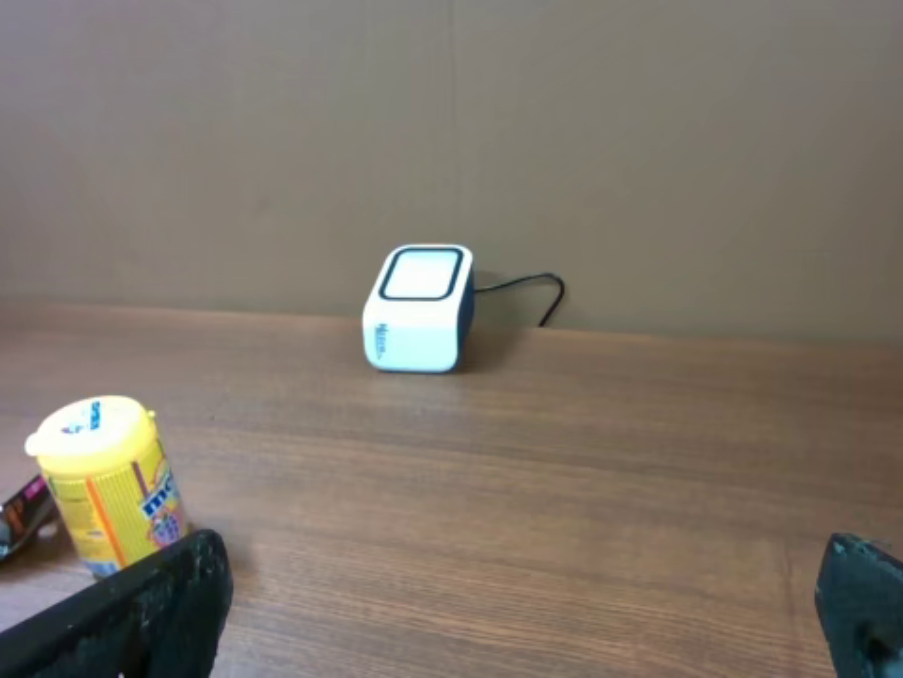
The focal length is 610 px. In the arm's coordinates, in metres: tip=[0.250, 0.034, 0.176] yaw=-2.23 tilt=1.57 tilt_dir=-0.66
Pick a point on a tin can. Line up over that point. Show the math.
Tin can: at (93, 445)
Where the gripper would land: below the picture
Offset right in the picture ≈ -0.230 m
Offset up in the picture ≈ 0.190 m
Picture right, in the arm's axes = (cos(yaw), sin(yaw)) = (cos(-2.23), sin(-2.23)) = (-0.612, -0.790)
Picture up, in the arm's axes = (-sin(yaw), cos(yaw)) = (0.790, -0.612)
Move = offset right × picture right + offset up × picture up = -0.230 × (-0.612, -0.790) + 0.190 × (0.790, -0.612) = (0.291, 0.065) m
Target = tip + move = (0.250, 0.034) + (0.291, 0.065) = (0.541, 0.099) m
Distance to move = √(0.291² + 0.065²) = 0.298 m
Already lined up (within 0.02 m)? 0.298 ≥ 0.02, so no
